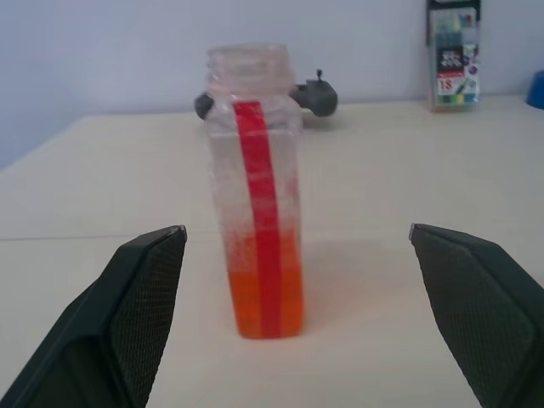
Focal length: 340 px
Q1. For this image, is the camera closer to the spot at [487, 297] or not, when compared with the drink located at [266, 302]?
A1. Yes.

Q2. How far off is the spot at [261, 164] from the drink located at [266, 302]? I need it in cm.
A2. 8 cm.

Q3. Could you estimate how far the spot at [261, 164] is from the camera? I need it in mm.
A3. 163 mm.

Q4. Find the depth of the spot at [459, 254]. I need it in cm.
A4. 8 cm.

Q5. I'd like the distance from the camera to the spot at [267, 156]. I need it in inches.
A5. 6 in.

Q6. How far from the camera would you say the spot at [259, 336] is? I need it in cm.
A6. 20 cm.

